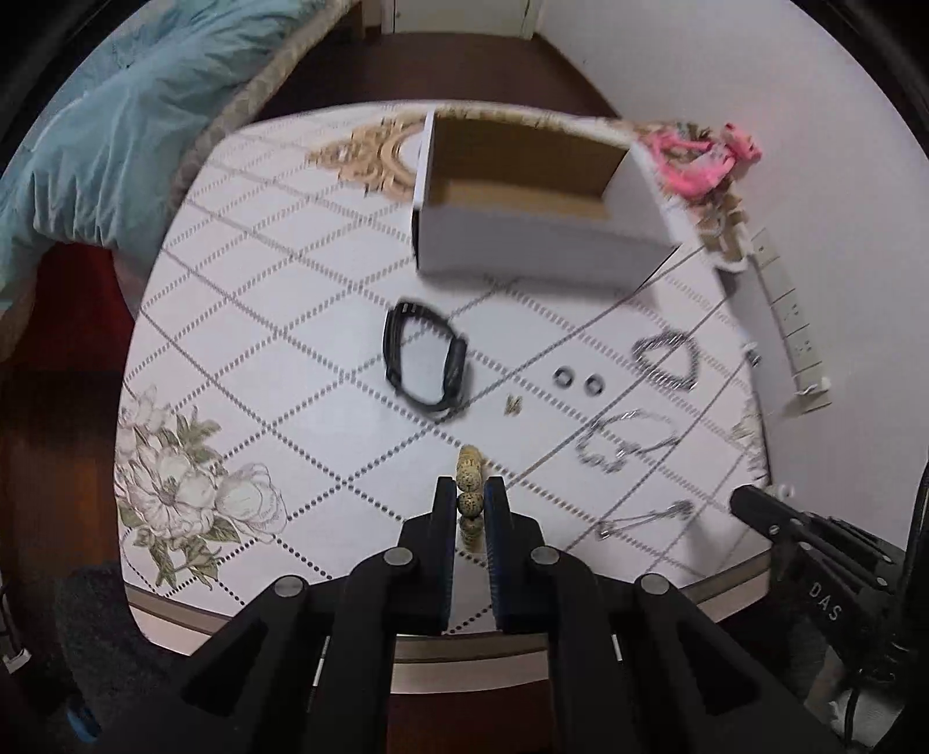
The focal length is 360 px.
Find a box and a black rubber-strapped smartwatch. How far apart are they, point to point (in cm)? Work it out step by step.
Box: pixel (508, 200), depth ≈ 30.5 cm
Black rubber-strapped smartwatch: pixel (407, 310), depth ≈ 26.0 cm
Difference across the image ≈ 14.9 cm
Depth difference = 30.5 - 26.0 = 4.5 cm
Distance = sqrt(difference across the image^2 + depth difference^2) = sqrt(14.9^2 + 4.5^2) = 15.6 cm
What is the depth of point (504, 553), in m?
0.084
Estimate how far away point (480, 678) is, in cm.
19.1
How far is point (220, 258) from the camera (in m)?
0.258
